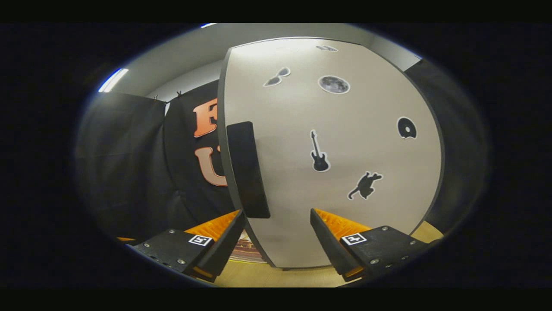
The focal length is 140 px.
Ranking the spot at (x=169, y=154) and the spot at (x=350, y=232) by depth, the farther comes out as the spot at (x=169, y=154).
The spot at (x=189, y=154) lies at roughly 0.846 metres from the camera.
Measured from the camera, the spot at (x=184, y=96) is 0.843 metres away.
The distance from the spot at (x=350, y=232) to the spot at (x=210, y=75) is 1.324 metres.
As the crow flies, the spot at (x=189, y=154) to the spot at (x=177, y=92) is 0.619 metres.
